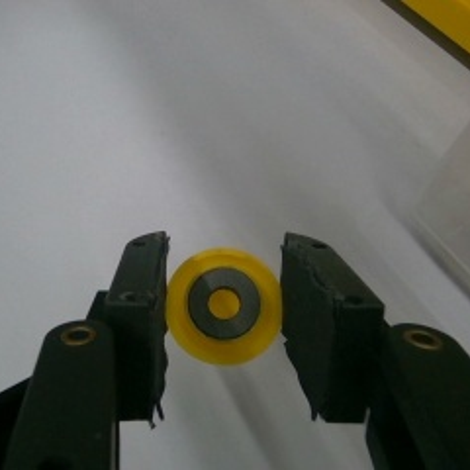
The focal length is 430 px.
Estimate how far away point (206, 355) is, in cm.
8.4
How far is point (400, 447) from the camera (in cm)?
6.2
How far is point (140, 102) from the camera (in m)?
0.19
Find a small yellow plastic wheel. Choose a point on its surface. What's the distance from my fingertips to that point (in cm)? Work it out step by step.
Where the fingertips would meet: pixel (214, 267), depth ≈ 11.2 cm
Small yellow plastic wheel: pixel (224, 308), depth ≈ 8.7 cm
Ahead = object depth - fingertip depth = 8.7 - 11.2 = -2.5 cm
Right of the fingertips ≈ 0.0 cm
Down from the fingertips ≈ 0.7 cm
Distance = sqrt(ahead^2 + right^2 + down^2) = sqrt((-2.5)^2 + 0.0^2 + 0.7^2) = 2.6 cm
